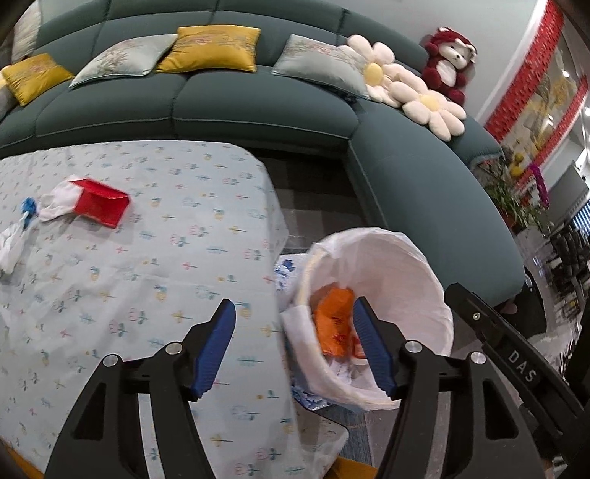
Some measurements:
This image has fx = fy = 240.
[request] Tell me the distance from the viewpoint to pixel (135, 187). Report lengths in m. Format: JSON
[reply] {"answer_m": 0.296}
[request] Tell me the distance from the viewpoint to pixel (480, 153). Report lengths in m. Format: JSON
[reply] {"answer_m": 0.989}
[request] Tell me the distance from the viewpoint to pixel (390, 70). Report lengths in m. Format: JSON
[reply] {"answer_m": 1.052}
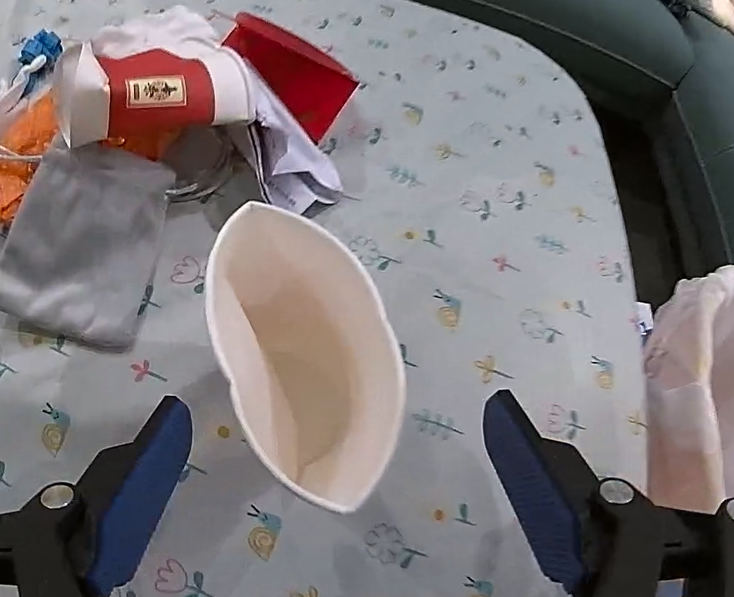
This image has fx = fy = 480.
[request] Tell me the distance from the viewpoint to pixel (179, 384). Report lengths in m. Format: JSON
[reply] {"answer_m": 0.187}
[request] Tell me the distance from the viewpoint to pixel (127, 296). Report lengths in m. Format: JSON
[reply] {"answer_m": 0.199}
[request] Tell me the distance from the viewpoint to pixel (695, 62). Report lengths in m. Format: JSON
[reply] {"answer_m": 0.694}
